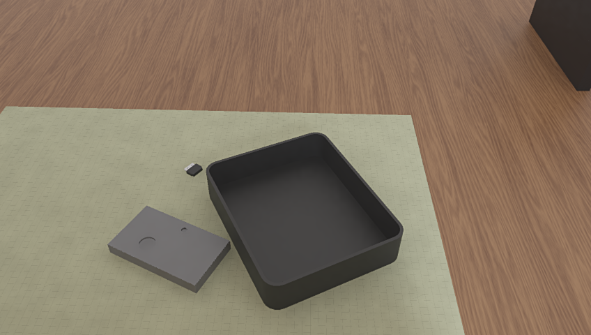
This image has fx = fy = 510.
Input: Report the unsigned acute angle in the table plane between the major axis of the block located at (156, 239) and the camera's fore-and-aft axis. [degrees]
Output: 64°
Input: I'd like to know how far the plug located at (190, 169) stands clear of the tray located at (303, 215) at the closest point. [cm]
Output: 6.0 centimeters
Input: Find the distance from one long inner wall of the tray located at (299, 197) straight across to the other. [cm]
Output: 27.2 centimeters
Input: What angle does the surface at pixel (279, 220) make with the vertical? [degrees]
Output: 90°
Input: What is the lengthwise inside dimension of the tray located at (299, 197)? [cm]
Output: 33.1 centimeters
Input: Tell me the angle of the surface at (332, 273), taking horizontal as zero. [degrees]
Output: 90°
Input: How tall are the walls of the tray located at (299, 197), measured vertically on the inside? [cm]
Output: 6.6 centimeters
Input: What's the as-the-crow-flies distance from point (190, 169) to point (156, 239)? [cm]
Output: 21.8 centimeters
